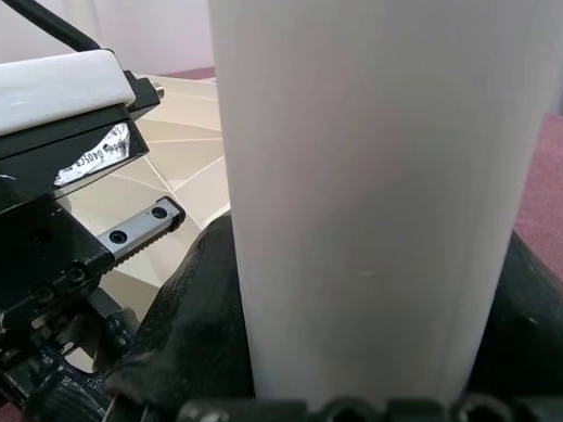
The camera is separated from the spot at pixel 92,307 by 137 mm.
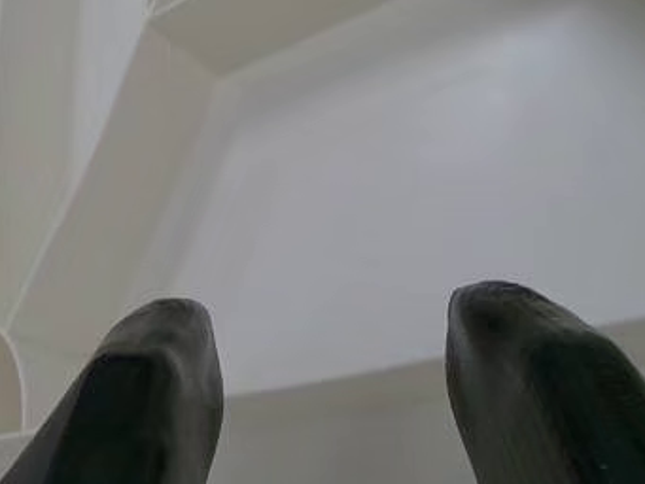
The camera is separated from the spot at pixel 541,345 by 75 mm.
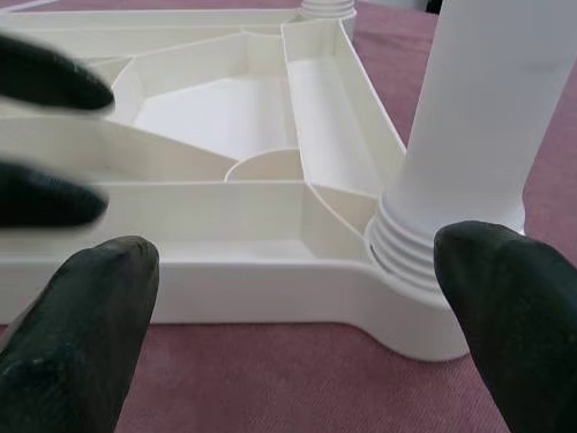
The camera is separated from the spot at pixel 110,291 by 73 mm.
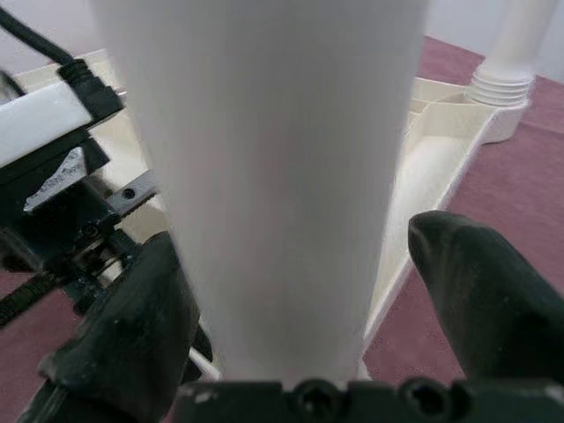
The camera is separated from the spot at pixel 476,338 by 71 mm.
